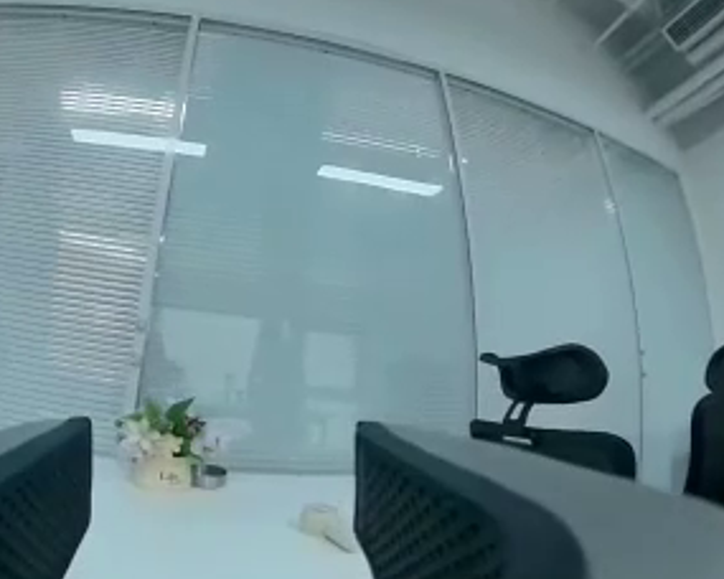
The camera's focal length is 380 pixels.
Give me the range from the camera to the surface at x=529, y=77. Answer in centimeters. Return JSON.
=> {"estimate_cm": 190.2}
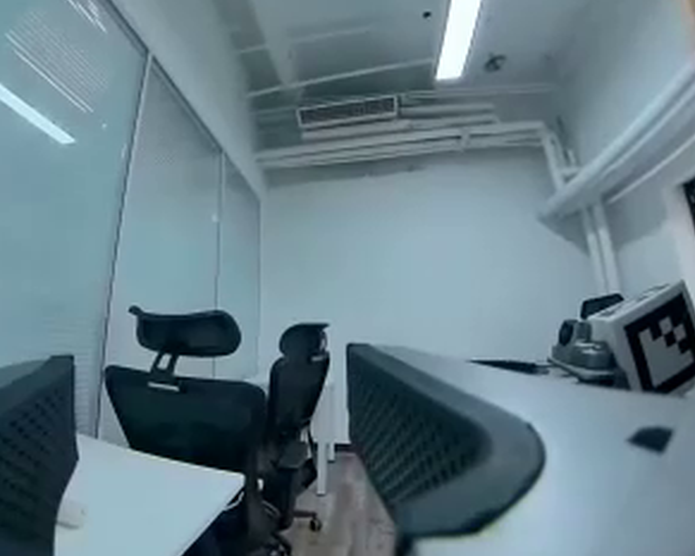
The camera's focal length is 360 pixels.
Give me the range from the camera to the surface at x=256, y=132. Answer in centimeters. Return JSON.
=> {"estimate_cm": 316.9}
